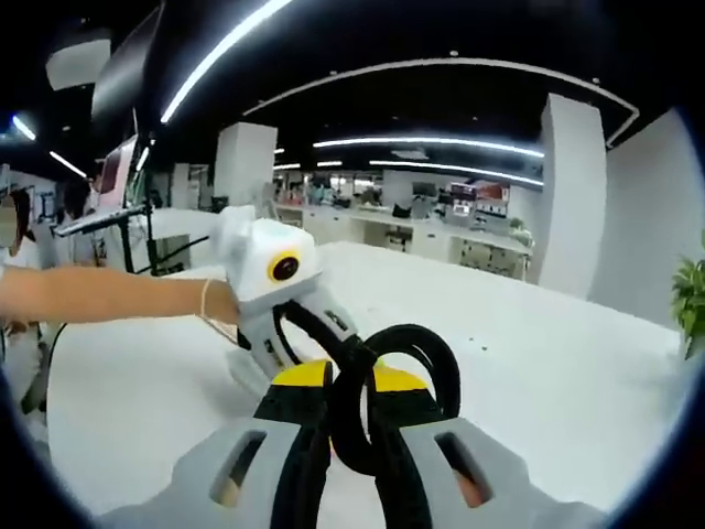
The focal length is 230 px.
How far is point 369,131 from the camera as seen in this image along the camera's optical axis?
432.1 centimetres

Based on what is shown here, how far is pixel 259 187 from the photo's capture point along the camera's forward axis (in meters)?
4.209

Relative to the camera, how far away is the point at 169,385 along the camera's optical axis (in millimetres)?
190

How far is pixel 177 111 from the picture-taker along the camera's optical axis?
2791mm

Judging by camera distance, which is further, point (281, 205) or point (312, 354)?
point (281, 205)

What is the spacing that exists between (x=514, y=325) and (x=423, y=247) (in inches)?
74.57

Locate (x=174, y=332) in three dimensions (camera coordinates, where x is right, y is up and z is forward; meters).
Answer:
(-0.291, -0.114, 0.291)

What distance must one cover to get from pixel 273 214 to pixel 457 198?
362.7 centimetres

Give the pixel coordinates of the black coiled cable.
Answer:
(413,364)

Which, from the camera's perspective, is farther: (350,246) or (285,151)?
(285,151)

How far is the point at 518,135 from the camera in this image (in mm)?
2797

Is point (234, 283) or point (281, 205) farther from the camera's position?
point (281, 205)

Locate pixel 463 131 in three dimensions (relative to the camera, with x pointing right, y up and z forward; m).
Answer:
(2.094, 2.458, 3.472)

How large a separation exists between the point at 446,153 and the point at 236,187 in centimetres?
435.9

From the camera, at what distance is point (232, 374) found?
0.787ft

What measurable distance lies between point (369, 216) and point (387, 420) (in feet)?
9.749

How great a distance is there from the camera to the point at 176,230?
160.9cm

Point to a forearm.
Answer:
[110,295]

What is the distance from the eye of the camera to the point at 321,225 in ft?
9.813
